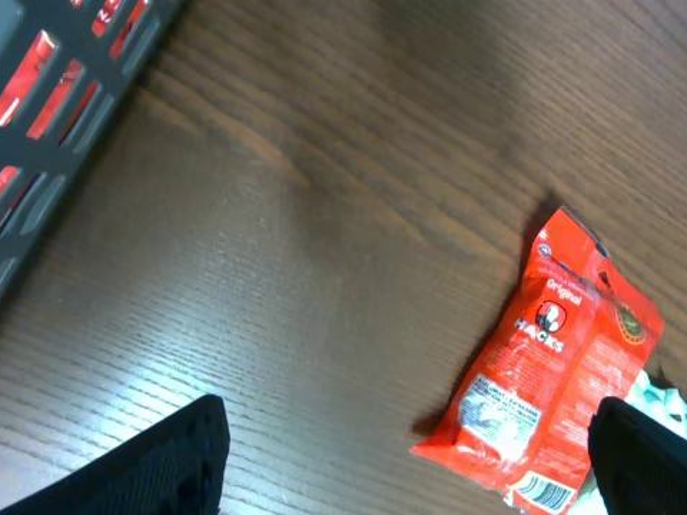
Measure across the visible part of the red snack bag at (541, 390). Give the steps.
Actual span: about 15.6 cm
Opposite edges: (485, 487), (614, 266)
Span in the image = sqrt((614 - 485)^2 + (487 - 266)^2) = 256 px
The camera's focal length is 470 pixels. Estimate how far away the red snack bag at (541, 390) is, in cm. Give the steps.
Depth = focal length * actual span / span in the image = 470 * 15.6 / 256 = 28.6 cm
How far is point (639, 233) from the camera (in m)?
0.314
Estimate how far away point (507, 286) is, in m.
0.289
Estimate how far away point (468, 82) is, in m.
0.277
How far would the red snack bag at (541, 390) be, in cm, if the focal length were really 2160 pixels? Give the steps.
Depth = focal length * actual span / span in the image = 2160 * 15.6 / 256 = 131.6 cm
